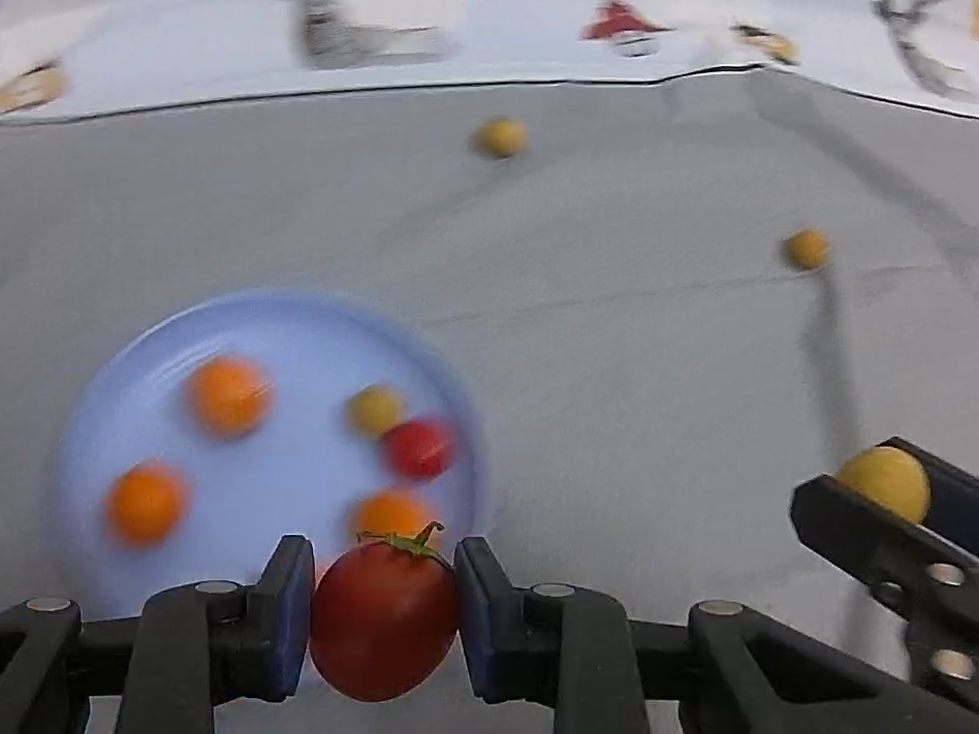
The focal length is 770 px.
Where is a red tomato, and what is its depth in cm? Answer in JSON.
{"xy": [418, 450], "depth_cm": 34.9}
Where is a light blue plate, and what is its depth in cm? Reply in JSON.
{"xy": [304, 469], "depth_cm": 36.0}
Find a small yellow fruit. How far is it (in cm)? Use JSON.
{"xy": [378, 408], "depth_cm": 36.6}
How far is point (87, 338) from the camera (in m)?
0.397
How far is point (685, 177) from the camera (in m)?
0.492
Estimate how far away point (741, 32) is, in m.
0.583
